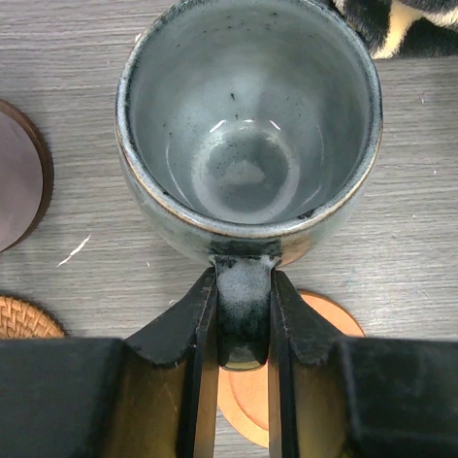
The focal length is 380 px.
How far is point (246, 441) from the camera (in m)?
0.21
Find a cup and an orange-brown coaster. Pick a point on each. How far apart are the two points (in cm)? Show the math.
Cup: pixel (249, 111), depth ≈ 14.8 cm
Orange-brown coaster: pixel (243, 390), depth ≈ 20.5 cm
Gap in the image plane ≈ 13.2 cm
Depth gap = 20.5 - 14.8 = 5.7 cm
Distance = √(gap in the image plane² + depth gap²) = √(13.2² + 5.7²) = 14.4 cm
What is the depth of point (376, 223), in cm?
21.3
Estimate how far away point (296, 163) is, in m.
0.15
